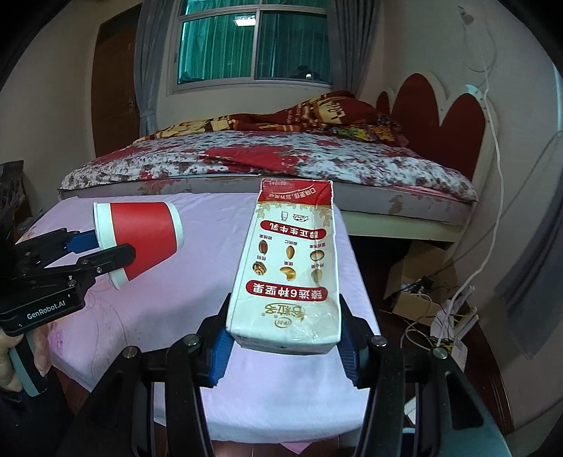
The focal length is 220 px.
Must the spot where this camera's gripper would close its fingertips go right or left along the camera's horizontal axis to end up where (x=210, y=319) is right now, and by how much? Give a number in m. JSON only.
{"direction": "left", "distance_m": 0.034}

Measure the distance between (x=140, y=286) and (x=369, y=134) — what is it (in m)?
1.39

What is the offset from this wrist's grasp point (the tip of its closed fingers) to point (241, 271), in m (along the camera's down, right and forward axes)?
(-0.022, -0.021, -0.028)

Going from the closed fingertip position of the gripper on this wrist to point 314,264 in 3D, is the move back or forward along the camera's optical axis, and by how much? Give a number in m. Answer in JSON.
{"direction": "back", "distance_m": 0.023}

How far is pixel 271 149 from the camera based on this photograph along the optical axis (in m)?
0.72

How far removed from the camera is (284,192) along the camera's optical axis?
0.452 feet

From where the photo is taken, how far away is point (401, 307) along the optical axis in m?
0.74

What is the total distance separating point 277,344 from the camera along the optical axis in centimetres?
8.3

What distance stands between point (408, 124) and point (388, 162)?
0.82 metres

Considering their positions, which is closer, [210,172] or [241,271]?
[241,271]

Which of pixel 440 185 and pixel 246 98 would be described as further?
pixel 246 98

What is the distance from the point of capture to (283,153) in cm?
66.1

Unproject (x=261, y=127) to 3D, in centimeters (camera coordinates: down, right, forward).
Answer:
(-74.7, -14.2, 125.9)

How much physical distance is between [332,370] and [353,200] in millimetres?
563

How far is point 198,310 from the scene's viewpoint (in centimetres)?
27.2

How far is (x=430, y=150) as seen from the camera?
922 millimetres

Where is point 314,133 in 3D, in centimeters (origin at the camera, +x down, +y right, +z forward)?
(-68.2, 19.6, 121.6)

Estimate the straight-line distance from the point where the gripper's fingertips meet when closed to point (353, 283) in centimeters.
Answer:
22.2

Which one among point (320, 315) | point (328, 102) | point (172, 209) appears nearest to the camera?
point (320, 315)

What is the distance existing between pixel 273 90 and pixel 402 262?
5.765 feet

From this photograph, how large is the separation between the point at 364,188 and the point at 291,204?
23.04 inches

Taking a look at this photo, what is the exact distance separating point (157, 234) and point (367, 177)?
62.7cm

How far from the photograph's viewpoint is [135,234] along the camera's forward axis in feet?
0.49

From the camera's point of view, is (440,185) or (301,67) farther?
(301,67)

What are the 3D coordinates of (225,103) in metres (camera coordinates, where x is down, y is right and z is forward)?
(-1.284, -0.538, 1.654)

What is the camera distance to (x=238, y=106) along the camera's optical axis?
1.68 meters

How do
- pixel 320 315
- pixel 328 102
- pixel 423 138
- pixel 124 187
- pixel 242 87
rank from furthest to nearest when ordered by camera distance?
pixel 242 87 > pixel 328 102 > pixel 423 138 > pixel 124 187 > pixel 320 315
